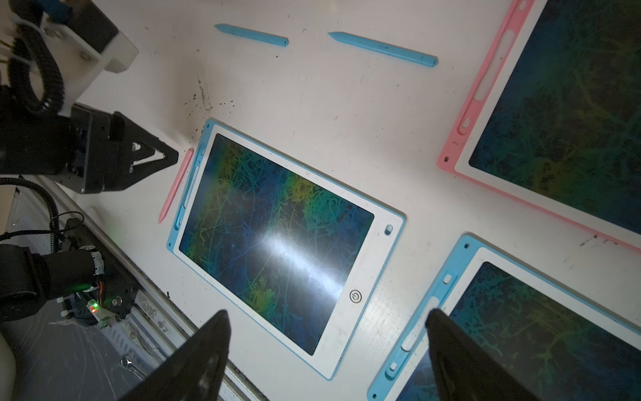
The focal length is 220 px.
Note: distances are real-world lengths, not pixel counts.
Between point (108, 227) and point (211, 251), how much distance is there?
0.786 feet

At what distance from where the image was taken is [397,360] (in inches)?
8.87

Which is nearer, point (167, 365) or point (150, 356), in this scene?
point (167, 365)

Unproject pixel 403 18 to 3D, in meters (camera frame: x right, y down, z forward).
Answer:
(0.082, -0.170, 0.229)

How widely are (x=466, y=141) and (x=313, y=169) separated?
0.15 m

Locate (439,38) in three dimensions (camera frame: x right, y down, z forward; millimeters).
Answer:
(113, -144, 218)

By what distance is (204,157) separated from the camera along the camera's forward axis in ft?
1.02

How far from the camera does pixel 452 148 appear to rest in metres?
0.21

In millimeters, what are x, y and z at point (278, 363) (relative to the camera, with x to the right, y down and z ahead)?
(-54, 187, 272)

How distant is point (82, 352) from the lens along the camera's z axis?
0.41m

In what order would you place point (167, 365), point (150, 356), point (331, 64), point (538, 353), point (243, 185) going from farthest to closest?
point (150, 356)
point (243, 185)
point (331, 64)
point (538, 353)
point (167, 365)

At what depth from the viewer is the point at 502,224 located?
200 mm

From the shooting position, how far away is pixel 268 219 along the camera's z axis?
0.909 feet

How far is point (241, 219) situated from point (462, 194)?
9.84 inches

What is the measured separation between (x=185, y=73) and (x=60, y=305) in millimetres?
464

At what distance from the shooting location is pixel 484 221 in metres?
0.20

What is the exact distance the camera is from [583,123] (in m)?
0.18

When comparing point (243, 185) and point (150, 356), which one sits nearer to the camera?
point (243, 185)

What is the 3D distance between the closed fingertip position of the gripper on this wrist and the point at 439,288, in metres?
0.17

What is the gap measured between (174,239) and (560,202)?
446 millimetres

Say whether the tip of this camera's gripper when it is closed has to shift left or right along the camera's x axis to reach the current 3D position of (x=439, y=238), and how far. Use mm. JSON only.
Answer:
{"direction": "right", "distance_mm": 111}

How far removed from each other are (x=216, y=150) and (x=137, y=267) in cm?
24.2

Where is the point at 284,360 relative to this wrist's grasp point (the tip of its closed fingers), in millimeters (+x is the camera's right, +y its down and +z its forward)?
(-47, 132, 174)

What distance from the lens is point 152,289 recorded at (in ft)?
1.16

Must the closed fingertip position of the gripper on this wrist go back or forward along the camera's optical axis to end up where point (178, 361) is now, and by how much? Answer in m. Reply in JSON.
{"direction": "back", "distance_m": 0.026}

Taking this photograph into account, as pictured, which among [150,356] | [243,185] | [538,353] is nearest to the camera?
[538,353]

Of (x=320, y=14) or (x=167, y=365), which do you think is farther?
(x=320, y=14)
